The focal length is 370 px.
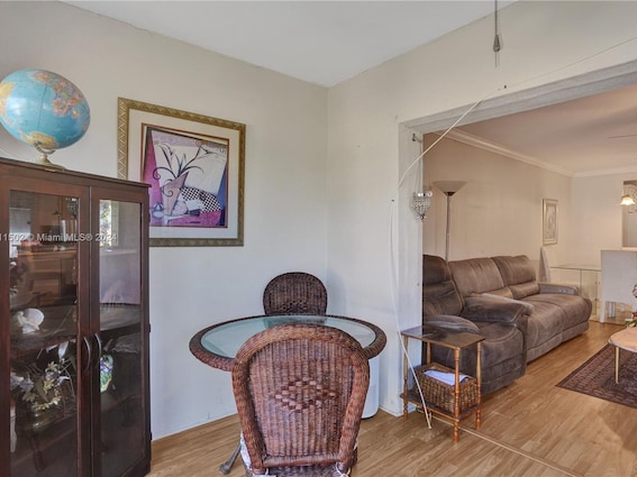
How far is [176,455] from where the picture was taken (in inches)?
86.3

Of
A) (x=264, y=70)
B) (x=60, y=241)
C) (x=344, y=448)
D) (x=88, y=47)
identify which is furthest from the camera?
(x=264, y=70)

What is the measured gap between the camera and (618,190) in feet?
20.6

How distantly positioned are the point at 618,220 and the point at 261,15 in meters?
6.94

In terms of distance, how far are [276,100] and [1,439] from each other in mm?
2468

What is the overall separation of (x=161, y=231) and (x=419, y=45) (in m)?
2.06

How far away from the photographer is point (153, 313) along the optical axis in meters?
2.31

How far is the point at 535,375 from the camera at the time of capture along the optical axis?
3.37 m

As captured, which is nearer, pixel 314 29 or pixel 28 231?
pixel 28 231

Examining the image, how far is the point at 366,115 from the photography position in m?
2.84

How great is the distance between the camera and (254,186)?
277cm

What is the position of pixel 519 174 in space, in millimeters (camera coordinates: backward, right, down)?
(-5419, 2992, -952)

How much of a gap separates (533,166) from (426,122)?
13.7ft

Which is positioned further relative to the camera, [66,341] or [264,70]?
[264,70]

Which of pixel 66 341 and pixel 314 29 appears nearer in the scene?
pixel 66 341

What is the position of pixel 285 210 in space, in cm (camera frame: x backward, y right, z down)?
(-295, -25, -22)

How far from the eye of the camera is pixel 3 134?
6.15 feet

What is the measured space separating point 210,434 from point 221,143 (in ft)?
6.32

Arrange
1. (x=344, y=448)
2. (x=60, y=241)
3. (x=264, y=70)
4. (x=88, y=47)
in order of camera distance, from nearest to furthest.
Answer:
(x=344, y=448), (x=60, y=241), (x=88, y=47), (x=264, y=70)

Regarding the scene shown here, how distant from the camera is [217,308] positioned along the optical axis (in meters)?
2.59

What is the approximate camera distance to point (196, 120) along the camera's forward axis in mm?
2474

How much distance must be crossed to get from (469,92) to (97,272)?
2.18m

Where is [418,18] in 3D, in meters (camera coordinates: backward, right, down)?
(-2.14, 0.58, -1.28)
